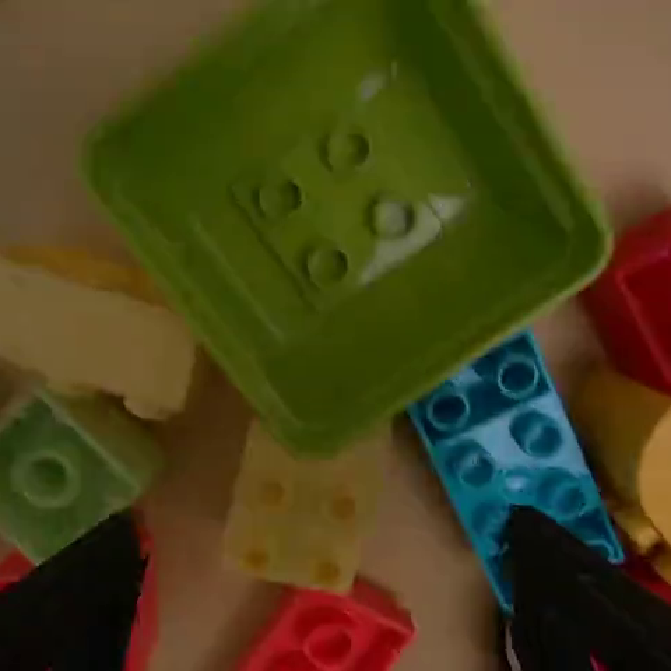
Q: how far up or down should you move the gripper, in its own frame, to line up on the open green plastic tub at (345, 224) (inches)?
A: The up/down offset of the open green plastic tub at (345, 224) from the tool axis, in gripper coordinates, is 1.8 inches up.
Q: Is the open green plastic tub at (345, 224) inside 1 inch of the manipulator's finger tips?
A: no
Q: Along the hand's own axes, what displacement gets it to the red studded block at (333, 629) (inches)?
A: Roughly 0.1 inches right, 2.3 inches down and 1.0 inches forward.
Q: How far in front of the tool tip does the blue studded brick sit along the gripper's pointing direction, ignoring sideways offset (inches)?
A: About 1.2 inches, forward only.
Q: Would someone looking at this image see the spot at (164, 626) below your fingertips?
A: Yes.
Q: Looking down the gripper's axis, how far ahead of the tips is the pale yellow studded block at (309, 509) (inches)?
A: Something like 1.1 inches.
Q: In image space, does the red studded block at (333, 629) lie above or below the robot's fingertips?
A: The red studded block at (333, 629) appears below the robot's fingertips in the image.
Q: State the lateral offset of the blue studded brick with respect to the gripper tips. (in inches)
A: 1.7 inches right, roughly.
